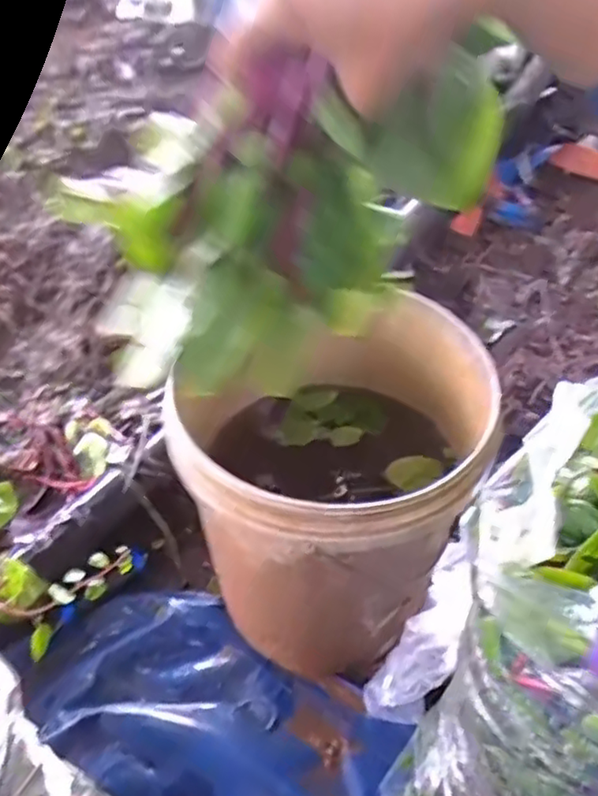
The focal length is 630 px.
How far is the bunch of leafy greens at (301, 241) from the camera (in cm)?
39.7
